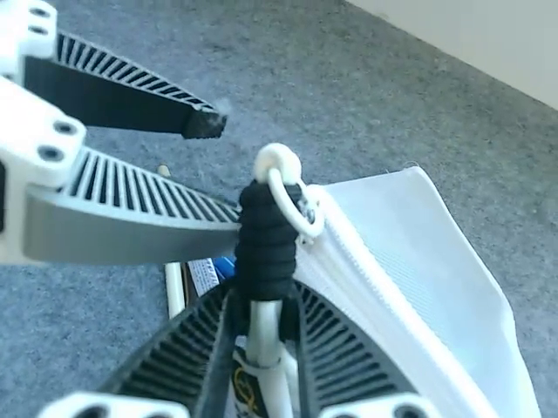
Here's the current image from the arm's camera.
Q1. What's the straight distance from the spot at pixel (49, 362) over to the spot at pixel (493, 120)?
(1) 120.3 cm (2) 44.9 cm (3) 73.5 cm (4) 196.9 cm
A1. (2)

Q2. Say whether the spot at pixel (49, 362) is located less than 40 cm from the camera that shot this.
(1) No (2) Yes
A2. (2)

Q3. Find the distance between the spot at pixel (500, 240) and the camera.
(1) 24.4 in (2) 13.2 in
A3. (2)

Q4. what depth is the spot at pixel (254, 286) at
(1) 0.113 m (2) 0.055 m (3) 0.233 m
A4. (1)

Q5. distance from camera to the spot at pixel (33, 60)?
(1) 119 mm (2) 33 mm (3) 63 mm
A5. (1)

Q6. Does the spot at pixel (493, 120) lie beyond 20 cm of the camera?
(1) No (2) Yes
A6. (2)

